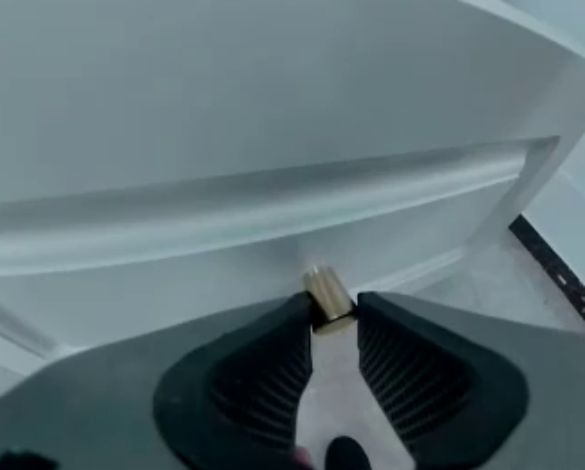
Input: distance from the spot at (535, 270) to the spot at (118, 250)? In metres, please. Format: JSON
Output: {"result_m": 1.319}
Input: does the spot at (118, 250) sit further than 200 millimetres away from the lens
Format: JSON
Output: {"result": false}
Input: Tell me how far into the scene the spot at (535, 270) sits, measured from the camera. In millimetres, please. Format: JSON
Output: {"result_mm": 890}
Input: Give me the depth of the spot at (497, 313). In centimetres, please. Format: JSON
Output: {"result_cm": 78.4}
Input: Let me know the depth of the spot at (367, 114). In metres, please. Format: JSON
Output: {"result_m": 0.075}
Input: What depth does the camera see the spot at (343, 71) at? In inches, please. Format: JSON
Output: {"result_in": 2.5}
